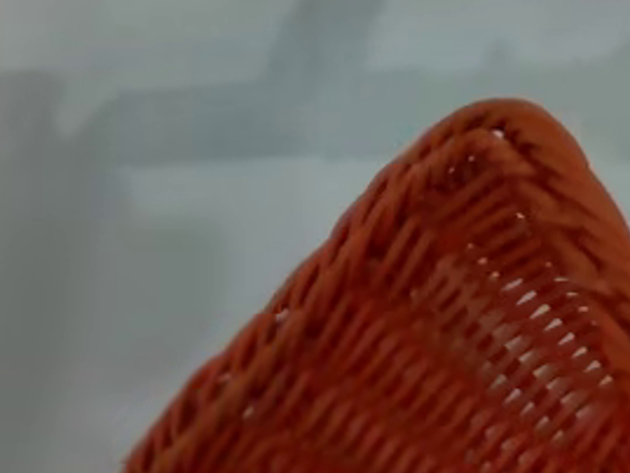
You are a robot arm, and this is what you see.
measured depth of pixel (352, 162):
23.9 inches.
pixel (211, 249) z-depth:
23.2 inches.
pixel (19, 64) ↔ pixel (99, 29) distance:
1.7 inches.
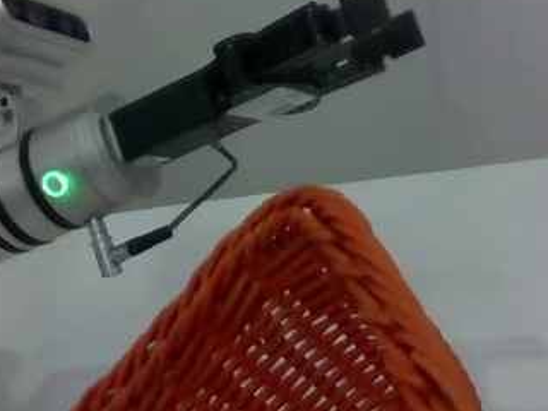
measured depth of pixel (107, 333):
28.1 inches.
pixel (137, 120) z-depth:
20.3 inches.
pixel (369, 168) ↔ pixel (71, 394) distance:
23.7 inches.
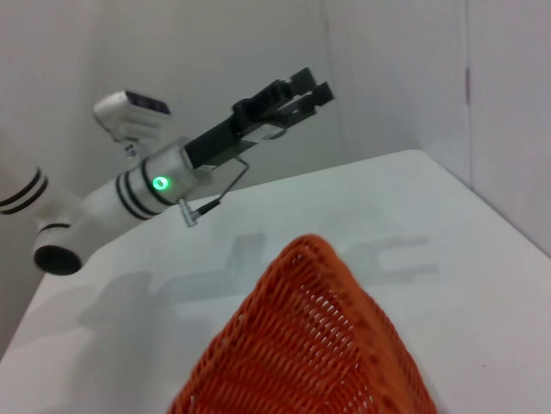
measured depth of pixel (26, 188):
21.1 inches.
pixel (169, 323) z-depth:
24.0 inches.
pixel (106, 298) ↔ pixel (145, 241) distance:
5.4 inches.
